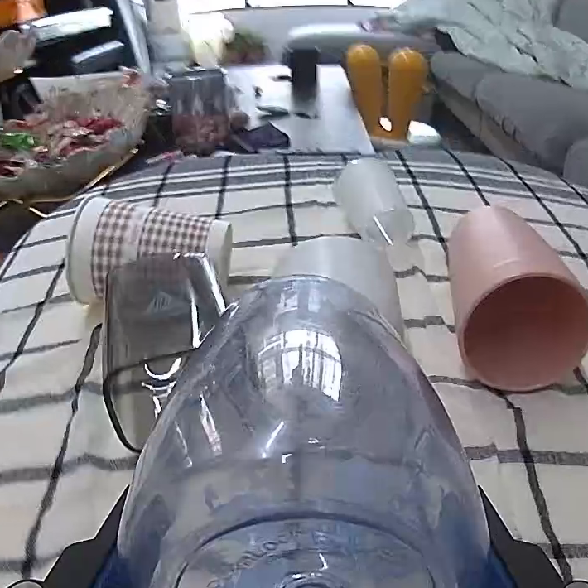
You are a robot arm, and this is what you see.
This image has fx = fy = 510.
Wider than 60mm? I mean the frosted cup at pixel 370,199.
No.
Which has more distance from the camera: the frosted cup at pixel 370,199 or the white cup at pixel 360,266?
The frosted cup.
